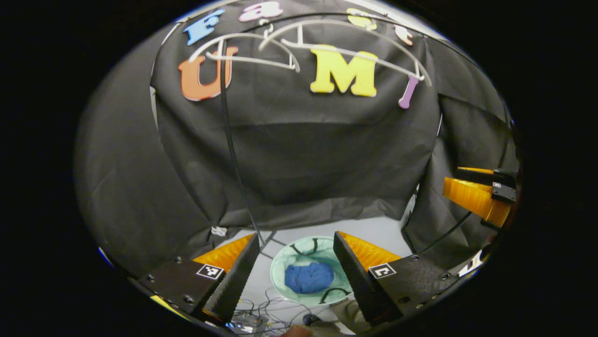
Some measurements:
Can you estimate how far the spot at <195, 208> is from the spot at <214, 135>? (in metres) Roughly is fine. Approx. 0.54 m
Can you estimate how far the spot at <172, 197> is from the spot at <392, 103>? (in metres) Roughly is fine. Approx. 1.28 m
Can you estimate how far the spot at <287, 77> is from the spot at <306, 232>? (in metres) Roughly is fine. Approx. 1.08 m
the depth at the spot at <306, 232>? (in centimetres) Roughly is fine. Approx. 102 cm
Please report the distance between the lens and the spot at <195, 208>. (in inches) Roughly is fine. Approx. 29 in
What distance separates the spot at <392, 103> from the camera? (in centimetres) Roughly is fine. Approx. 57 cm
